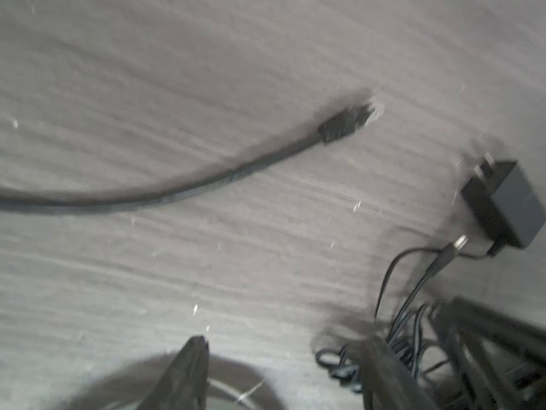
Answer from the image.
Operator: Now determine: point (268, 309) or point (119, 24), which is farther from the camera?
Robot: point (268, 309)
Operator: Give an estimate of the distance between point (282, 94) and point (94, 334). (Unit: inches) Just the number.
Robot: 6.1
Operator: I want to know how far point (89, 387) is from the camera. (Unit: inches) Just the number.
Robot: 6.3
Operator: Is point (94, 334) nearer than 9 inches to the camera or not?
Robot: Yes.
Operator: How far is point (119, 24) away from point (168, 222)? (Unit: inches) Just the number.
Robot: 3.9
Operator: Please estimate how far point (89, 387) lies from point (268, 309). (Unit: inches) Just the number.
Robot: 3.8
Operator: How far away does point (194, 208) sit from the point where this was shot? (Unit: inches) Just the number.
Robot: 6.7
